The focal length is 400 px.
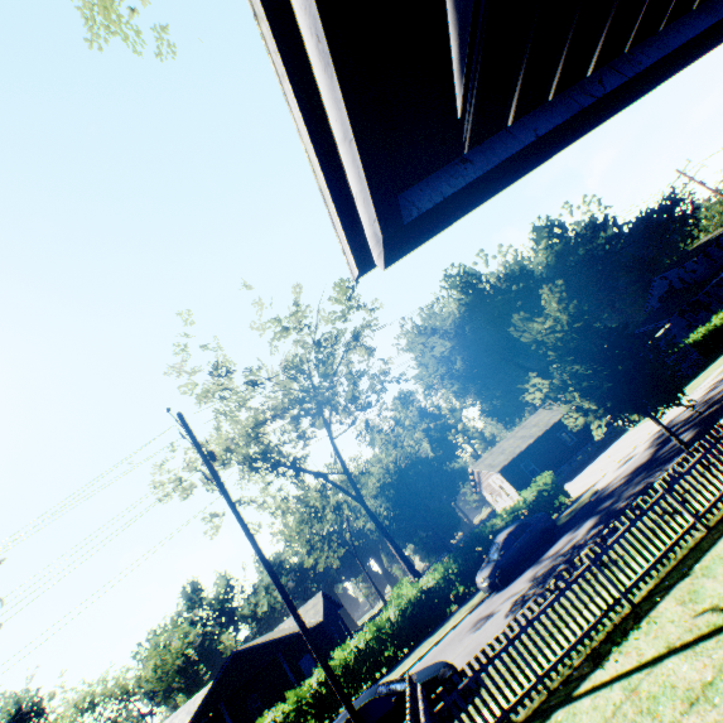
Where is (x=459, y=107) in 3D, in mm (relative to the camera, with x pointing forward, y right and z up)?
(1554, 372, 950)

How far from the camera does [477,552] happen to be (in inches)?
926

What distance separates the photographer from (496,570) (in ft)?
60.6

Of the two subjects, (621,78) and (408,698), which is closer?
(621,78)

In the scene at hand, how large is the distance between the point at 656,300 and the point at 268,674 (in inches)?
2717

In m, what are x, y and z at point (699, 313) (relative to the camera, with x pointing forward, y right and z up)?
(49.79, 41.94, 5.90)

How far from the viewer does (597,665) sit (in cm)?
730

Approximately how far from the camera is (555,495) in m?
24.6

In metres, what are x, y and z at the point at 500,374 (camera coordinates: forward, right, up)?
(67.00, 23.22, -2.16)

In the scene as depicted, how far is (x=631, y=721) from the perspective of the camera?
5499mm

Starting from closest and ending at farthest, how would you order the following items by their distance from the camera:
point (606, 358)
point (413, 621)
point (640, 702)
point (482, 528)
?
point (640, 702)
point (606, 358)
point (413, 621)
point (482, 528)

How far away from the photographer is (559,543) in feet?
58.1

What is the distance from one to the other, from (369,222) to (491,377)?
68.0 meters

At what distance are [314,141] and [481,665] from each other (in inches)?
395

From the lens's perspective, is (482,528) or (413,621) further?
(482,528)

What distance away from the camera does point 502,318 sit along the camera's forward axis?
6421 cm

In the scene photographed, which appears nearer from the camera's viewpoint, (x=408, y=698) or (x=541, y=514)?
(x=408, y=698)

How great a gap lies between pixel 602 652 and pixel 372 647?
57.8ft

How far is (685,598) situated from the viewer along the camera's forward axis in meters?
7.10

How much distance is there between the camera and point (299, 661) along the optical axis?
32.7 metres

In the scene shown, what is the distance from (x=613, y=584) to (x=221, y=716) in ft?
122

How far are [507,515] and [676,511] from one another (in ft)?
53.5

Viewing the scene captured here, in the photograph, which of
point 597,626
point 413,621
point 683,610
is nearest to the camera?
point 683,610
